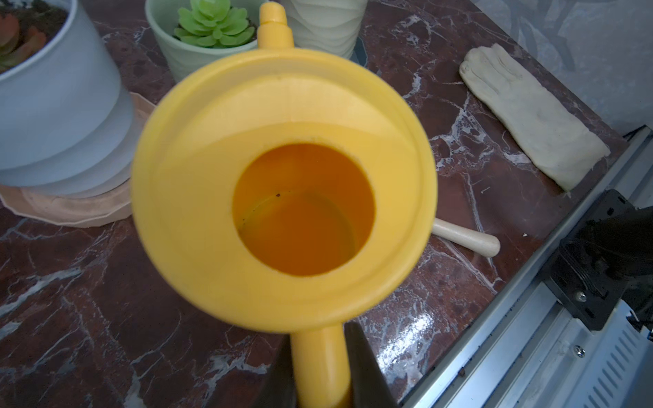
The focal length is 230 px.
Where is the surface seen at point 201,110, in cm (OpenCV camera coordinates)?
(-3.4, -2.4, 6.2)

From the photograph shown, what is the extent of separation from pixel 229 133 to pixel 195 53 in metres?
0.162

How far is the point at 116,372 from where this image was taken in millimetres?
170

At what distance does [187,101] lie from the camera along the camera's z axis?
0.202 ft

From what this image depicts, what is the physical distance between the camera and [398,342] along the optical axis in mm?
213

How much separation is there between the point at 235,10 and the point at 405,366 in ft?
1.102

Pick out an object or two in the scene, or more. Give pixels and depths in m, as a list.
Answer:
- green succulent (214, 21): 0.196 m

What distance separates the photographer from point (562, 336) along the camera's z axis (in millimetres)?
242

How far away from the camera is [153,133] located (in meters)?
0.058

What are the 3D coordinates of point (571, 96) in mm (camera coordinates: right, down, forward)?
(440, -181, 421)

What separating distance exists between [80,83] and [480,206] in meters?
0.379

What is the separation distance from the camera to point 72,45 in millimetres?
130

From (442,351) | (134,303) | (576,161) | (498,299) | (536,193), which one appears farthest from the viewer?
(576,161)

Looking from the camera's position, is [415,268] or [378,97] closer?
[378,97]

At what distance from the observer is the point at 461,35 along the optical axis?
1.415ft

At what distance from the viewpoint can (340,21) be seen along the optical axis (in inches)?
9.97

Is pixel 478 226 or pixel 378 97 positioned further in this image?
pixel 478 226

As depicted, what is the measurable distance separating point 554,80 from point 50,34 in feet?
2.205
